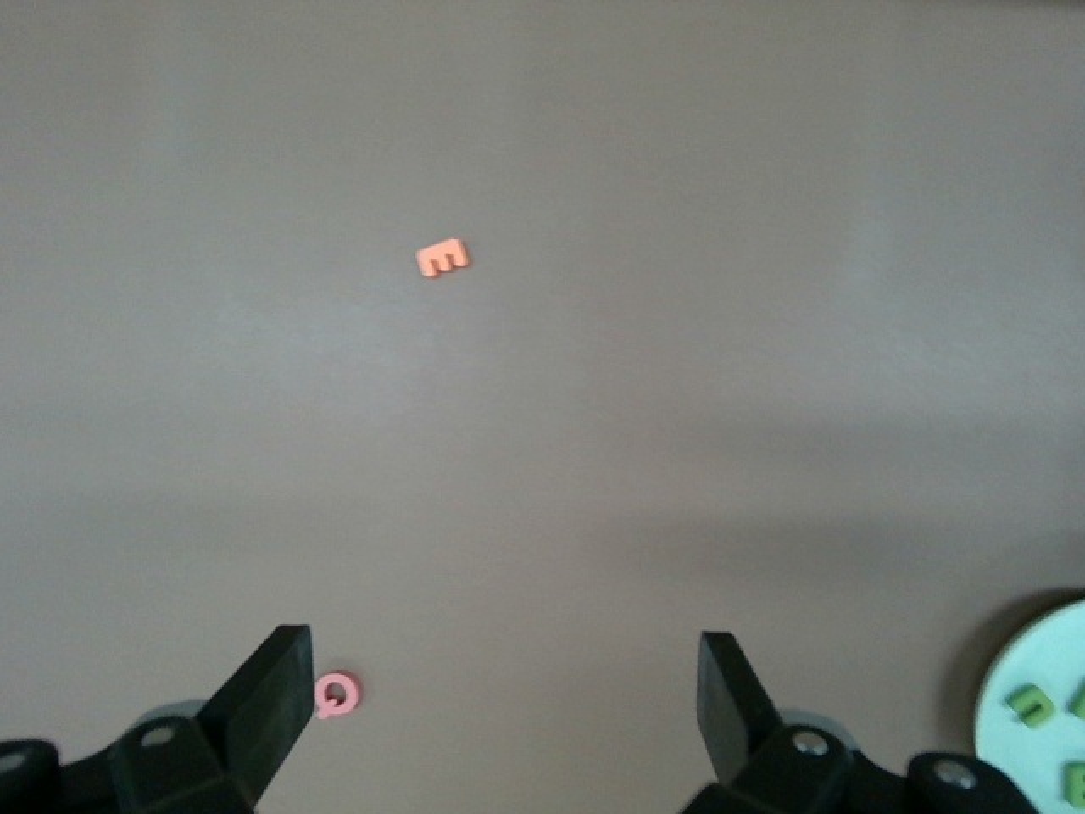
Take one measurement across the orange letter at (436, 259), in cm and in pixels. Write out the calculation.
Real size ≈ 3.6 cm
Edge pixels: (419, 265), (466, 250)
Size in pixels = √((466 - 419)² + (265 - 250)²) = 49 px
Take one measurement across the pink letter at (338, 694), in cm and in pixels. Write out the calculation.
Real size ≈ 3.2 cm
Edge pixels: (338, 672), (338, 714)
Size in pixels = 714 - 672 = 42 px
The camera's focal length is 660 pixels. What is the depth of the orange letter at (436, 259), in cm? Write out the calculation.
Distance from the camera = focal length × real size / size in pixels = 660 × 3.6 / 49 = 48.5 cm
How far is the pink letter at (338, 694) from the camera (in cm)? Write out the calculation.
Distance from the camera = focal length × real size / size in pixels = 660 × 3.2 / 42 = 50.3 cm
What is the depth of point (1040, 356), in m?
0.46
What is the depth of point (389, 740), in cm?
49.7
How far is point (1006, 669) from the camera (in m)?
0.46
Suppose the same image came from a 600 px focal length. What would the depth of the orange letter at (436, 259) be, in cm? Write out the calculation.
Distance from the camera = focal length × real size / size in pixels = 600 × 3.6 / 49 = 44.1 cm
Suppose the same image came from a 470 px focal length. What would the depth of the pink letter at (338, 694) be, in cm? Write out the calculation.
Distance from the camera = focal length × real size / size in pixels = 470 × 3.2 / 42 = 35.8 cm
